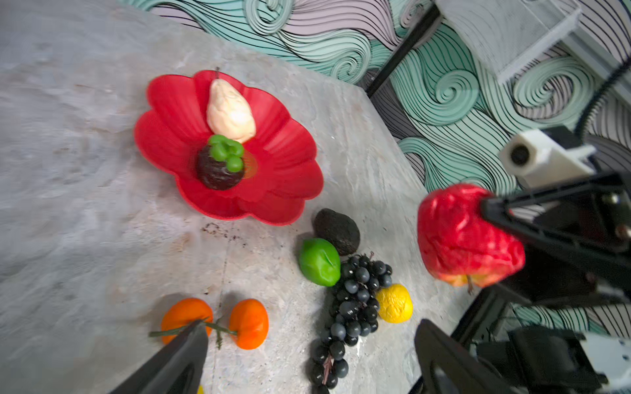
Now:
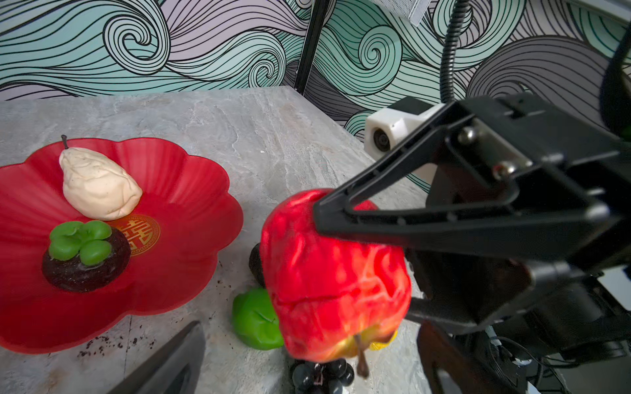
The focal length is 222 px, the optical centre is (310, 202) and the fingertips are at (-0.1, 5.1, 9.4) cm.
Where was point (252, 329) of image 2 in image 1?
[317, 264]
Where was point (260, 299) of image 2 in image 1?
[328, 246]
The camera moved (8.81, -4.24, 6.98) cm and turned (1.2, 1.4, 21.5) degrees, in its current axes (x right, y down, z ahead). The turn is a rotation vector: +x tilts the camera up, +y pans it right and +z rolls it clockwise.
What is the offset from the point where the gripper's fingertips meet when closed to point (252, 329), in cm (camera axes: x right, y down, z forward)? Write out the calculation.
Match in image 1: (317, 264)
Lens distortion: small
With the camera's turn undone = (317, 264) rotated by (-1.2, -1.4, -21.5) degrees = (335, 263)
Parallax in x = 335 − 252 = 83 px
Pixels from centre = 335 − 310 = 25 px
Depth = (focal length × move right − pixels from centre × move ahead) / parallax = (222 × 8.81 − 25 × 6.98) / 83 = (1955.82 − 174.5) / 83 = 1781.32 / 83 = 21.5 cm
Right of the camera ≈ -5.7 cm
Down from the camera ≈ 11.5 cm
From the fingertips = (right, down, depth) − fingertips = (-5.7, 11.5, 21.5) − (-0.1, 5.1, 9.4) = (-5.6, 6.4, 12.1) cm
Between the fingers? no
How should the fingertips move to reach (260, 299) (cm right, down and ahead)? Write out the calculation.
Match in image 1: (328, 246)
Lens distortion: small
With the camera's turn undone = (328, 246) rotated by (-1.2, -1.4, -21.5) degrees = (338, 242)
Parallax in x = 338 − 260 = 78 px
Pixels from centre = 338 − 310 = 28 px
Depth = (focal length × move right − pixels from centre × move ahead) / parallax = (222 × 8.81 − 28 × 6.98) / 78 = (1955.82 − 195.44) / 78 = 1760.38 / 78 = 22.6 cm
Right of the camera ≈ -5.1 cm
Down from the camera ≈ 9.2 cm
From the fingertips = (right, down, depth) − fingertips = (-5.1, 9.2, 22.6) − (-0.1, 5.1, 9.4) = (-5.0, 4.1, 13.2) cm
Between the fingers? no
